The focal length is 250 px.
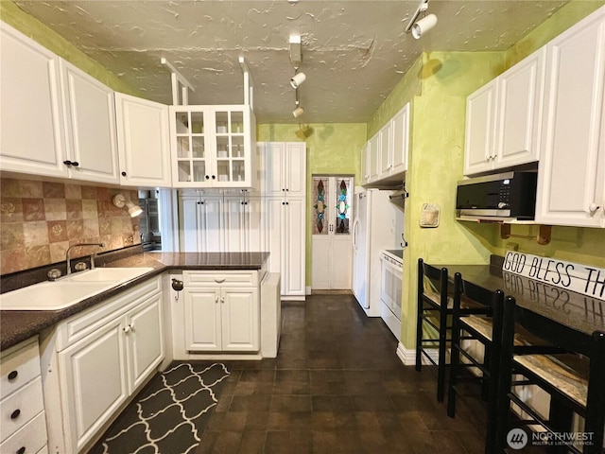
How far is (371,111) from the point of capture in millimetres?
3365

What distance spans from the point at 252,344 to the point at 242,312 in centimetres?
32

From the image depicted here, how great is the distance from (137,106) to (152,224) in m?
2.74

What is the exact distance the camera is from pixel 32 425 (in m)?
1.16

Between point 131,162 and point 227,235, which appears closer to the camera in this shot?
point 131,162

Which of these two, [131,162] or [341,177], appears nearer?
[131,162]

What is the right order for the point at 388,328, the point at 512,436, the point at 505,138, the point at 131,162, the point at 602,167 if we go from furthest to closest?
the point at 388,328, the point at 131,162, the point at 505,138, the point at 512,436, the point at 602,167

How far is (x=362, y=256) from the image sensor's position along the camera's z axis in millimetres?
3441

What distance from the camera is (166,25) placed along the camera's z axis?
5.73 feet

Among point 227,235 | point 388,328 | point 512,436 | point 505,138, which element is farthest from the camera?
point 227,235

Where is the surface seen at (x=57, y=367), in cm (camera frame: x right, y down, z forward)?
(-120, 69, 124)

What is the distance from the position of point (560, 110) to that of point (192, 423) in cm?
287

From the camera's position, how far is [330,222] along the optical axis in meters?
4.27

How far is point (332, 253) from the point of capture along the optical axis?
428cm

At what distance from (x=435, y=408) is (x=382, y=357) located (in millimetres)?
636

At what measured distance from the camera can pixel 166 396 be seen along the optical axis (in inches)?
75.0

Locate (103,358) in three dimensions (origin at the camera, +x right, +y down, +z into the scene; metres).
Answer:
(-1.18, 0.78, 1.50)

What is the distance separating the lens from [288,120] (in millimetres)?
3738

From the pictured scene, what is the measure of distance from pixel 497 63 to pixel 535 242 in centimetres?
149

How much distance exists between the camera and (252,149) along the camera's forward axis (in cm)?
259

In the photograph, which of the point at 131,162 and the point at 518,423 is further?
the point at 131,162

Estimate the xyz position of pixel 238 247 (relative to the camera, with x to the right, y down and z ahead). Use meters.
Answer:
(-0.94, 0.30, 3.72)

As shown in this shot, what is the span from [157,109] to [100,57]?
562mm
